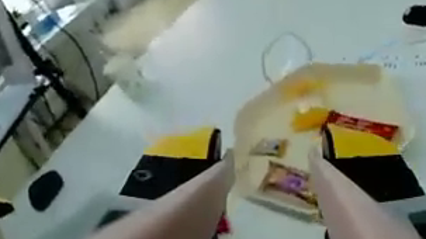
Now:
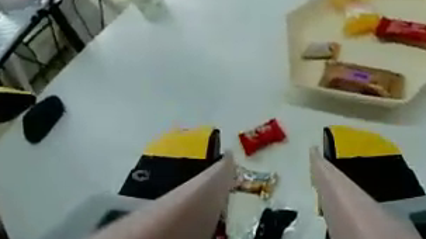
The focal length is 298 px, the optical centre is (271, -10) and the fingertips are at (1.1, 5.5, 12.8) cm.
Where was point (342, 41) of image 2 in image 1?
[291, 136]
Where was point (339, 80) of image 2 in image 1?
[276, 185]
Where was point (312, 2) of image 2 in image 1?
[264, 94]
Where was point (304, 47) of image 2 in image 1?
[255, 142]
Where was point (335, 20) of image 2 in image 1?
[287, 112]
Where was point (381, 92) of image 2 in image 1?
[310, 198]
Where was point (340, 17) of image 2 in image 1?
[291, 110]
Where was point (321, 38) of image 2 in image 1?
[271, 133]
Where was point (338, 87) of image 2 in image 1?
[274, 191]
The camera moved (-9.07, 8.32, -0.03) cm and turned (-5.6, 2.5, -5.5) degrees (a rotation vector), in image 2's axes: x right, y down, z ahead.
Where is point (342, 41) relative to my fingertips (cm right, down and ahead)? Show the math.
Match in image 1: (291, 136)
Lens distortion: large, but it mostly cancels out here
Corrected for the turn = (291, 136) rotated by (5.6, -2.5, 5.5) degrees = (265, 102)
Shift in x = 265 − 342 = -77 px
Pixels from centre = 265 − 271 = -6 px
Depth = (focal length × move right − pixels from centre × move ahead) / shift = (298 × (-9.07) − (-6) × (-0.03)) / (-77) = (-2702.86 − 0.18) / (-77) = -2703.04 / (-77) = 35.1 cm
Right of the camera ≈ 8.5 cm
Down from the camera ≈ 6.2 cm
From the fingertips = (right, down, depth) − fingertips = (8.5, 6.2, 35.1) − (1.1, 5.5, 12.8) = (7.4, 0.7, 22.3) cm
Between the fingers? no
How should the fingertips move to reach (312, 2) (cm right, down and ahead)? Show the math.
Match in image 1: (264, 94)
Lens distortion: small
Corrected for the turn = (264, 94) rotated by (5.6, -2.5, 5.5) degrees = (243, 61)
Shift in x = 243 − 312 = -69 px
Pixels from centre = 243 − 271 = -28 px
Depth = (focal length × move right − pixels from centre × move ahead) / shift = (298 × (-9.07) − (-28) × (-0.03)) / (-69) = (-2702.86 − 0.84) / (-69) = -2703.7 / (-69) = 39.2 cm
Right of the camera = (x − centre x) × depth / focal length = (312 − 271) × 39.2 / 298 = 5.4 cm
Down from the camera = (y − centre y) × depth / focal length = (2 − (-10)) × 39.2 / 298 = 1.6 cm
From the fingertips = (right, down, depth) − fingertips = (5.4, 1.6, 39.2) − (1.1, 5.5, 12.8) = (4.3, -3.9, 26.4) cm
Between the fingers? no
